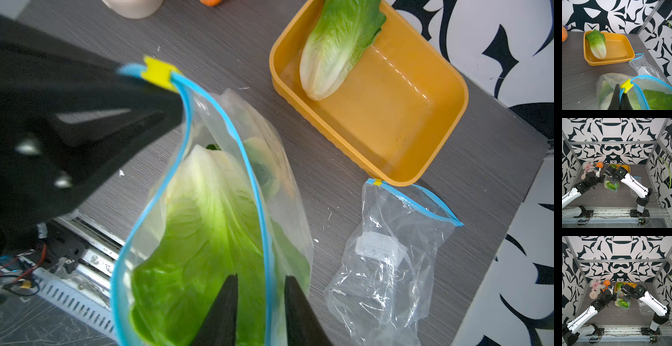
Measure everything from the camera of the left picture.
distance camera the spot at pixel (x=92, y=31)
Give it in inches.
15.0
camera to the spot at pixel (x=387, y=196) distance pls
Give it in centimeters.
39.5
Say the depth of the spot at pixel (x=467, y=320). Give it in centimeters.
42.5
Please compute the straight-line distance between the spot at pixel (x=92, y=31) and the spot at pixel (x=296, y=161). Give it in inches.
18.5
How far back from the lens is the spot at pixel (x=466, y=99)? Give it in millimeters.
362
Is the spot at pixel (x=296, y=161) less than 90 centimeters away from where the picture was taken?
Yes
